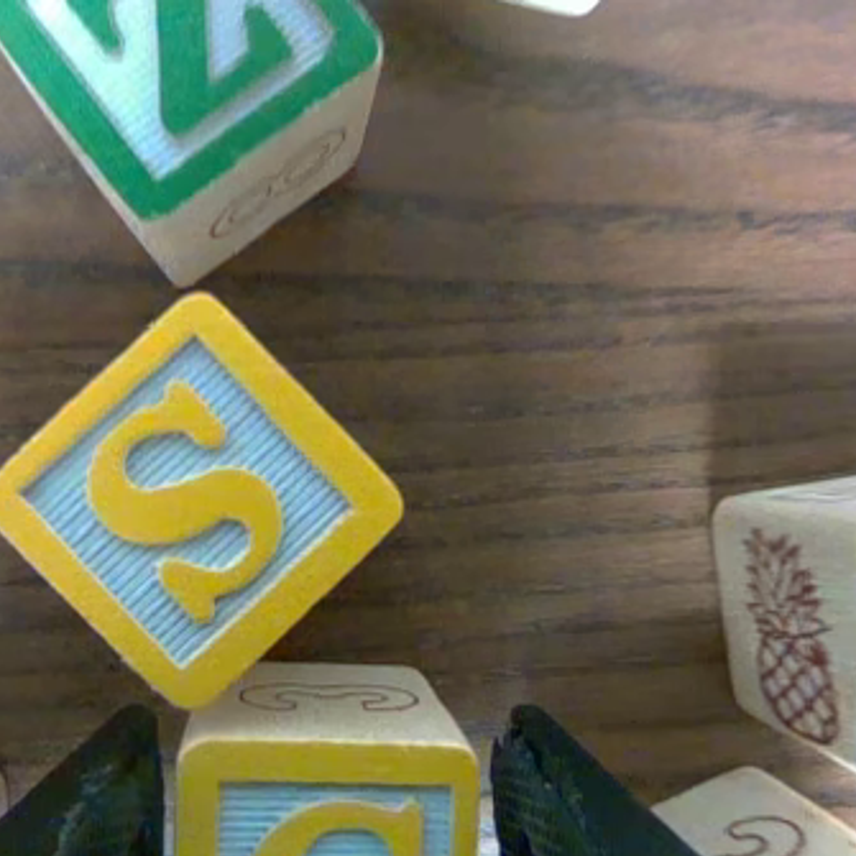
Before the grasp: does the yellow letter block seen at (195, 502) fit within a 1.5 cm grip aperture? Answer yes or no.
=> no
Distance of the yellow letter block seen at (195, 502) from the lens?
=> roughly 7.8 cm
